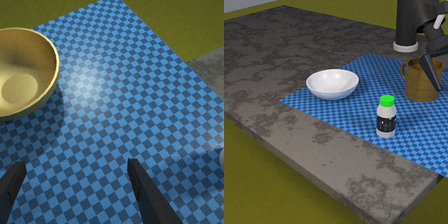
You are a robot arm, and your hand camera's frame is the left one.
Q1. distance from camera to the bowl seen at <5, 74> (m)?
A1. ~0.271 m.

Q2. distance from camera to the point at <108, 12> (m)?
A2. ~0.350 m.

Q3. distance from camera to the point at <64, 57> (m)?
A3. ~0.299 m.

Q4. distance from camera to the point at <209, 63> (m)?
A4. ~0.313 m.

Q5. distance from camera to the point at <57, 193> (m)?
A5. ~0.212 m.

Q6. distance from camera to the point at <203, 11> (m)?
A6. ~1.529 m.

